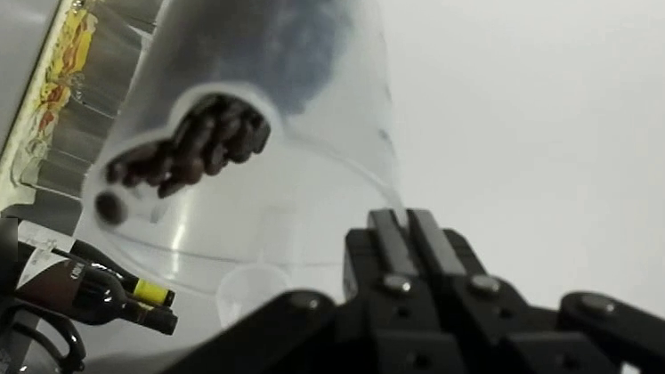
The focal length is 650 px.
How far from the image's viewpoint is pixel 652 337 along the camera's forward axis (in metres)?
0.115

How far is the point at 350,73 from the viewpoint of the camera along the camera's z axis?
17.5 centimetres

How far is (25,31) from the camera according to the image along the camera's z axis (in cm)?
76.9

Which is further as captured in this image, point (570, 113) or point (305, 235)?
point (570, 113)

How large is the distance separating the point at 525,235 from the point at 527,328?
1196mm

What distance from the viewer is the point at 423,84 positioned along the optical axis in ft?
3.923

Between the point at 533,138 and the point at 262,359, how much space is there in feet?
3.924

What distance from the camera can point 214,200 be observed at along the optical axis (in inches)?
7.91

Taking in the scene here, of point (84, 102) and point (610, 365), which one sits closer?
point (610, 365)

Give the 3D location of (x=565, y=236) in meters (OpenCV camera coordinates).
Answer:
(0.436, 0.093, 1.274)

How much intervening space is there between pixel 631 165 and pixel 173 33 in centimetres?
123.4

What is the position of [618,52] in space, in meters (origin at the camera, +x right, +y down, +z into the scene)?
(0.510, -0.243, 1.219)

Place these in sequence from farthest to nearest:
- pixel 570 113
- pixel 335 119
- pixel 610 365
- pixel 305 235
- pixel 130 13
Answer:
pixel 570 113
pixel 130 13
pixel 305 235
pixel 335 119
pixel 610 365

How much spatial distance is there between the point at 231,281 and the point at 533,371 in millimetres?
116

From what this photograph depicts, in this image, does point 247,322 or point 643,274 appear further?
point 643,274

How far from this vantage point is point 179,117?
15.7 cm

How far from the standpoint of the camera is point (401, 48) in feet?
3.885

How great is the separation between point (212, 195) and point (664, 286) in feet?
4.312

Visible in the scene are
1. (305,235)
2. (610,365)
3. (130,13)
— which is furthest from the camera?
(130,13)

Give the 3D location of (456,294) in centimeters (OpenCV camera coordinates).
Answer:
(2.3, 2.0, 12.7)

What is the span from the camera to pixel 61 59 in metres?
0.960

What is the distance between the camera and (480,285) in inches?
5.16

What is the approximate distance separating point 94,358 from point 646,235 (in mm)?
1079
